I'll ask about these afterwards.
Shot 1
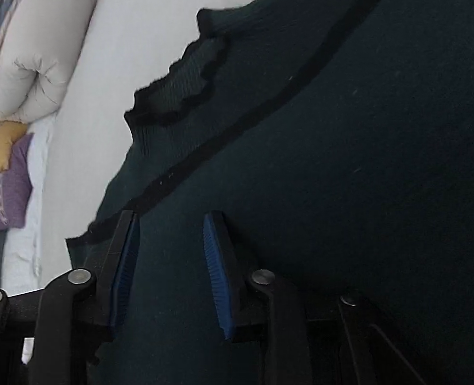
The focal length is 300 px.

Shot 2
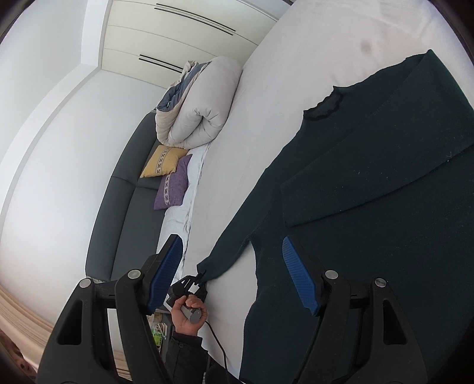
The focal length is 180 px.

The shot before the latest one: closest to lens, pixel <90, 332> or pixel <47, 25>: Pixel <90, 332>
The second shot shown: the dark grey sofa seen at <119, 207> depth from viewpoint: 157.9 cm
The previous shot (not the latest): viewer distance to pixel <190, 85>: 18.5 cm
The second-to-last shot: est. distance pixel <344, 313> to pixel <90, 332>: 6.8 cm
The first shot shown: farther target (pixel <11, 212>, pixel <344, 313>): Pixel <11, 212>
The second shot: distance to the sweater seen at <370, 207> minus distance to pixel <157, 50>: -154.2 cm
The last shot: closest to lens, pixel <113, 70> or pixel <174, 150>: Pixel <174, 150>
